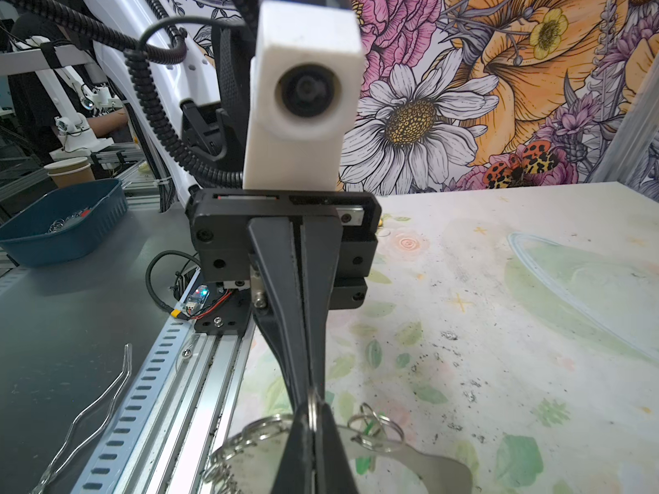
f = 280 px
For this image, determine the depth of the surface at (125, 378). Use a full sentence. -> From the lens, the surface at (125, 378) is about 0.301 m away.
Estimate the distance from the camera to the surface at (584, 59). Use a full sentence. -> The distance from the camera to the surface at (584, 59) is 0.560 m.
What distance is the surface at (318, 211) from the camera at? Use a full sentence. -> Relative to the camera, the surface at (318, 211) sits at a depth of 0.141 m.
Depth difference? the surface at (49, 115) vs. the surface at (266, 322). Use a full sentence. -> Along the optical axis, the surface at (49, 115) lies beyond the surface at (266, 322) by 0.951 m.
